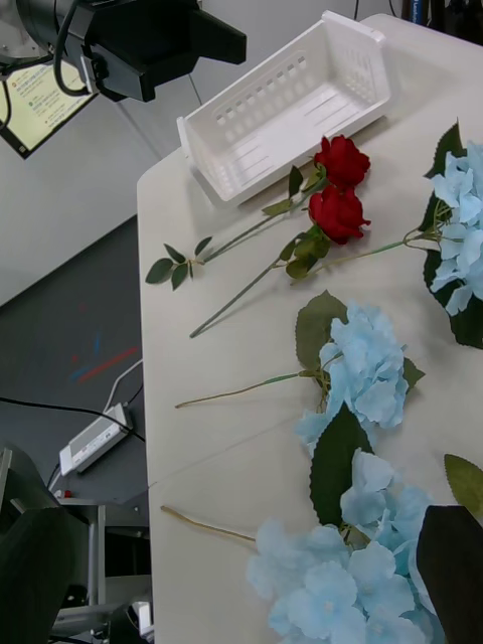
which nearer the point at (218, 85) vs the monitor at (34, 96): The monitor at (34, 96).
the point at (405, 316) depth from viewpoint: 0.45 metres.
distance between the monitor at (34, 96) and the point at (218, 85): 1.00 metres.
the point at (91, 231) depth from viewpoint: 2.77 metres.
